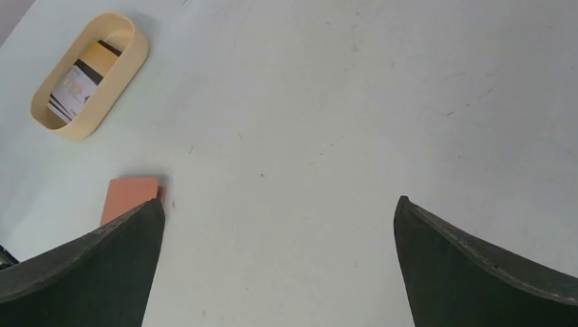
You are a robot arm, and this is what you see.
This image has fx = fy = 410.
(1) Where along the depth axis is pixel (400, 190), counting from the camera? Tell me briefly.
Solution: About 0.421 m.
(2) Where along the depth axis is pixel (566, 212), counting from the camera? Tell me briefly.
Solution: About 0.371 m.
(3) Where along the depth axis is pixel (172, 222), counting from the camera? Tell me briefly.
Solution: About 0.486 m.
